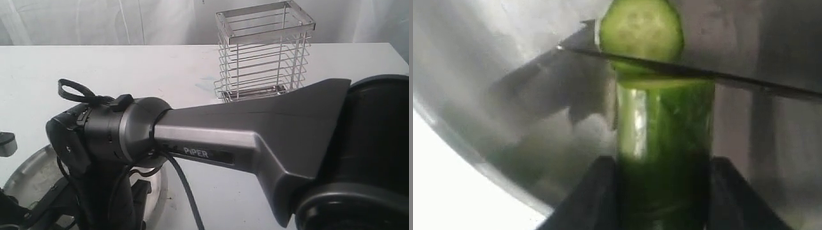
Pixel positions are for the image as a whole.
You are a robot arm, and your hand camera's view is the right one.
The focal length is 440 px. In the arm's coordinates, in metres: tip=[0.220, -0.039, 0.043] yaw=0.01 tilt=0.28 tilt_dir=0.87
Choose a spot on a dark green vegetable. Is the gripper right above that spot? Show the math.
Dark green vegetable: pixel (662, 182)
Where the gripper would land: (662, 188)
Gap right in the picture: about -0.003 m
Gap up in the picture: about 0.009 m
Picture right, in the arm's axes = (cos(yaw), sin(yaw)) = (cos(0.01), sin(0.01)) = (1.000, 0.010)
Picture up, in the arm's axes = (-sin(yaw), cos(yaw)) = (-0.010, 1.000)
Move = gap right * picture right + gap up * picture up = -0.003 * (1.000, 0.010) + 0.009 * (-0.010, 1.000) = (-0.003, 0.009) m
New position = tip + move = (0.220, -0.039) + (-0.003, 0.009) = (0.217, -0.030) m
Distance to move = sqrt((-0.003)^2 + 0.009^2) = 0.009 m
Lined up (within 0.02 m)? 0.009 < 0.02, so yes
